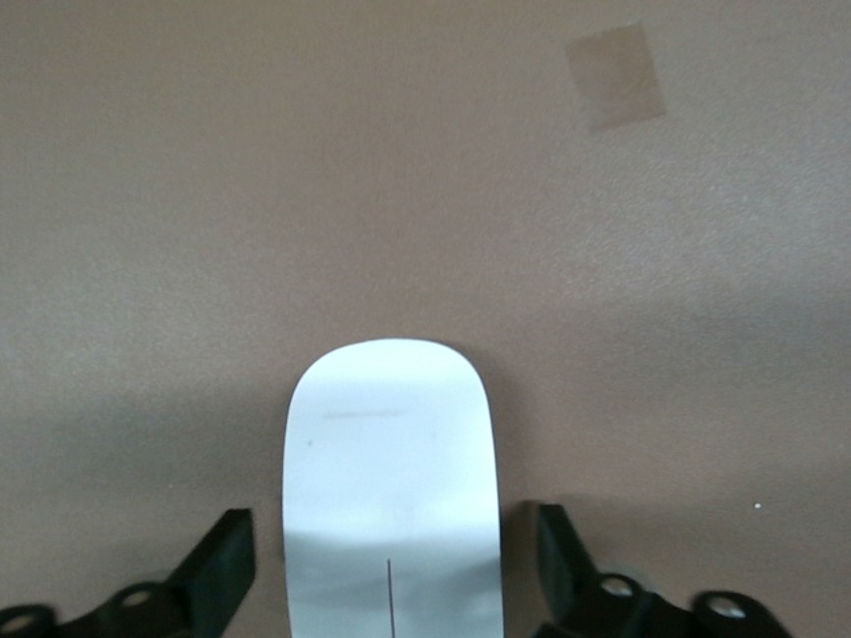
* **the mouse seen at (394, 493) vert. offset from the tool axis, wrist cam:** 1.8cm up.
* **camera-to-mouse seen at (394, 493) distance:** 14.2cm.
